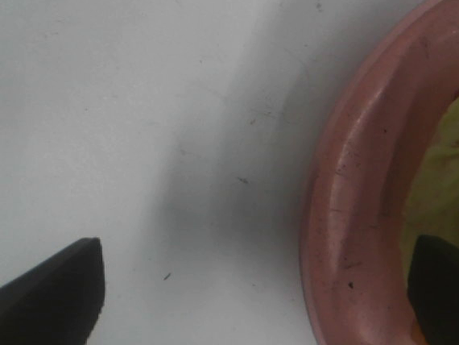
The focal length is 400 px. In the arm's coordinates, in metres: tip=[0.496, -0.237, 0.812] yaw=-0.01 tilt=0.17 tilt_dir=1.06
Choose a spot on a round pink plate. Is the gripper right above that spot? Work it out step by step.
Round pink plate: at (378, 133)
Going straight down, the gripper lands at: (243, 205)
Error right in the picture ≈ 0.058 m
Error up in the picture ≈ 0.033 m
Picture right, in the arm's axes = (cos(yaw), sin(yaw)) = (cos(-0.01), sin(-0.01)) = (1.000, -0.010)
Picture up, in the arm's axes = (-sin(yaw), cos(yaw)) = (0.010, 1.000)
Move = error right * picture right + error up * picture up = 0.058 * (1.000, -0.010) + 0.033 * (0.010, 1.000) = (0.058, 0.032) m
Goal = tip + move = (0.496, -0.237) + (0.058, 0.032) = (0.554, -0.205) m
Length of the move = sqrt(0.058^2 + 0.032^2) = 0.066 m
Lined up (within 0.02 m)? 0.066 >= 0.02, so no
